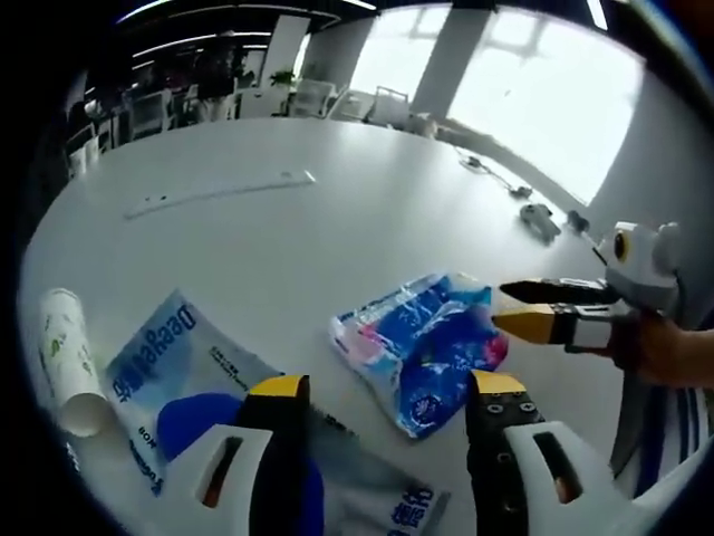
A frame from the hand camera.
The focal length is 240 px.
The camera's distance to the point at column 211, row 194 is greater than its distance to the blue plastic pack located at column 430, row 341 by 9cm.
Measured in 3D, the distance from the blue plastic pack located at column 430, row 341 to the white table located at column 335, row 235 is 16cm.
Of the white table located at column 335, row 235 and the point at column 359, row 180, nearest the camera position is the white table located at column 335, row 235.
Along the camera's viewing axis, the long white strip located at column 218, row 190 is 25cm out.
Of the pair the point at column 435, row 107 and the point at column 271, row 321, the one farther out is the point at column 435, row 107.
In camera coordinates, the point at column 358, row 466 has a depth of 10cm.
